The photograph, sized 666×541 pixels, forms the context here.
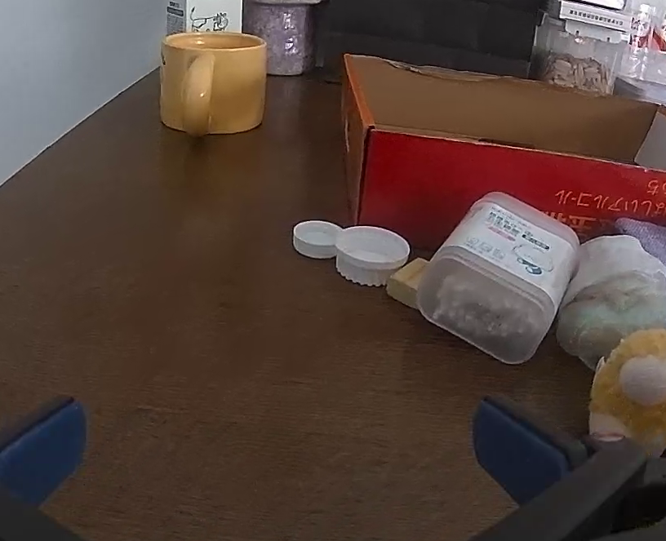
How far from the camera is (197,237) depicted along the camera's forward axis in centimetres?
35.2

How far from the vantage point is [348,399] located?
0.247 m

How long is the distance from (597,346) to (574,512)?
0.680ft

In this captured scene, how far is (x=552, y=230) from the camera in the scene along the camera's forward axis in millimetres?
303

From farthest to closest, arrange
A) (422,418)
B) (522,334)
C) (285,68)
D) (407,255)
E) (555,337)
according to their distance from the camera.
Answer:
(285,68) → (407,255) → (555,337) → (522,334) → (422,418)

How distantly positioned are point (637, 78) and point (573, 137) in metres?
0.292

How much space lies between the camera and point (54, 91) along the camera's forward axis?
85.0cm

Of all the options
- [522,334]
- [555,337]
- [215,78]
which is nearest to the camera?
[522,334]

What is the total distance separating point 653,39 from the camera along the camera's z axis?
0.719m

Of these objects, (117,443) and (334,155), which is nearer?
(117,443)

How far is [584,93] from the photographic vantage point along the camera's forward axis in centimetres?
53.3

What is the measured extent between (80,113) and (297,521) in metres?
0.841

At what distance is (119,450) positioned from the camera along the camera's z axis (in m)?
0.208

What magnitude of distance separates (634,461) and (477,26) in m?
0.683

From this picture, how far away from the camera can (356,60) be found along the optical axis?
1.687ft

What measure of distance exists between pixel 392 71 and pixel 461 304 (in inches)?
12.35

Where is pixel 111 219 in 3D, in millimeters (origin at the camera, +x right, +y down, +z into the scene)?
(-137, -31, 360)

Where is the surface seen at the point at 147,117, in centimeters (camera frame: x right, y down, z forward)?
(-17.0, -14.1, 53.3)

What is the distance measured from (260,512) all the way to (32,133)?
887 millimetres

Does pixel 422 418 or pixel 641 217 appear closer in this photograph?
pixel 422 418

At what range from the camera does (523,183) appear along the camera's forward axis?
1.109ft

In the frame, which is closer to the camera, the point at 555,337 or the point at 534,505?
the point at 534,505

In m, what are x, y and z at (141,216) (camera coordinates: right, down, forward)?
(-0.119, -0.033, 0.367)
